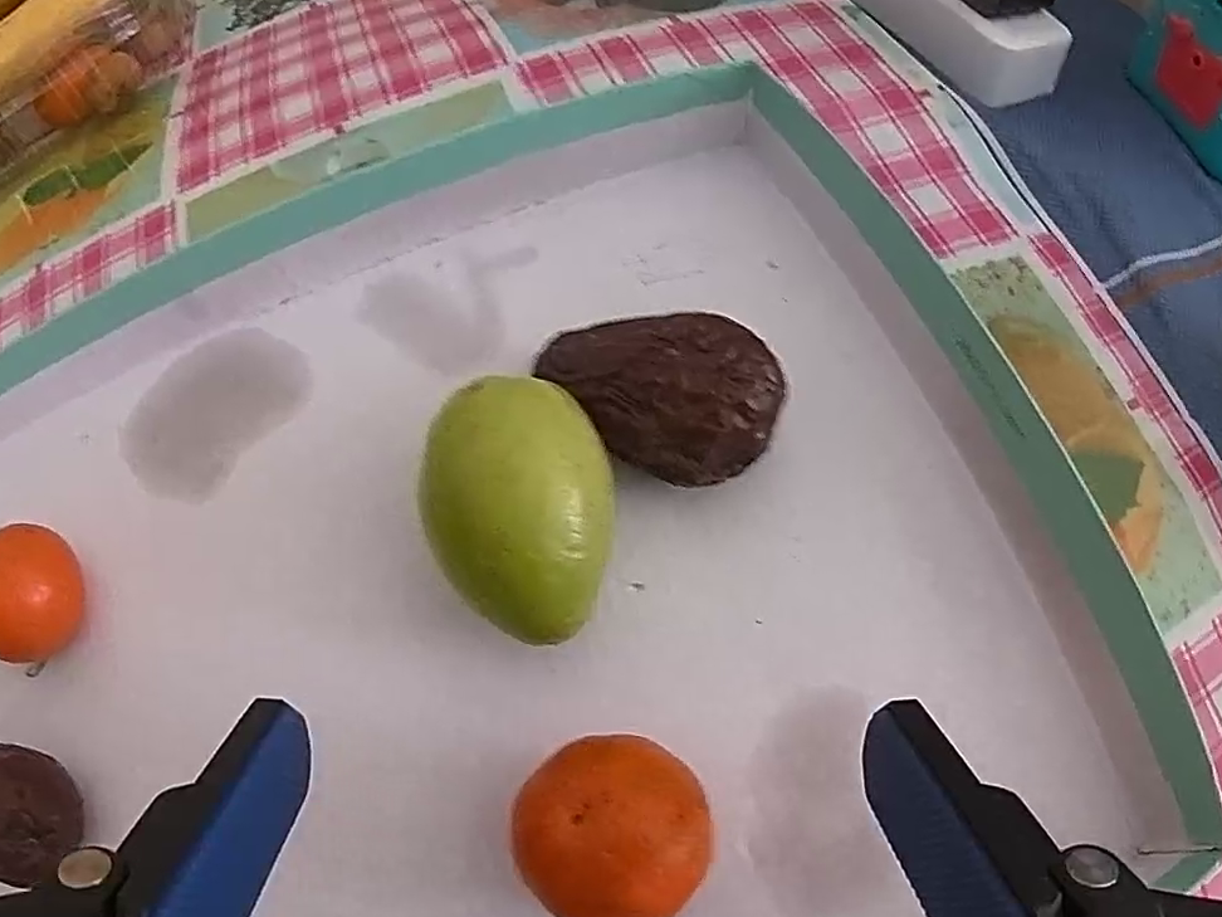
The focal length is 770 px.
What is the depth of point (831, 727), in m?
0.147
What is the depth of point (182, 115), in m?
0.248
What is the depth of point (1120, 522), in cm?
15.9
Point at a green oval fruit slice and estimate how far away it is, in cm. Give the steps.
Position in the image: (518, 472)
Endpoints: (516, 376), (516, 637)
Apparent span = 637 - 376 = 261 px
Real span ~ 4.9 cm
Distance from the camera = focal length * real span / apparent span = 770 * 4.9 / 261 = 14.5 cm
